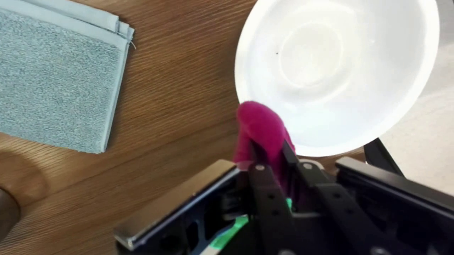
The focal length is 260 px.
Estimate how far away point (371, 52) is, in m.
0.314
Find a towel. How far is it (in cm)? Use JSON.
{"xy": [65, 40], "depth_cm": 27.7}
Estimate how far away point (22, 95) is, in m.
0.296
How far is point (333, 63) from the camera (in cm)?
33.6
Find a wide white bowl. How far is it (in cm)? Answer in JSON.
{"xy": [335, 60], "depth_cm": 33.4}
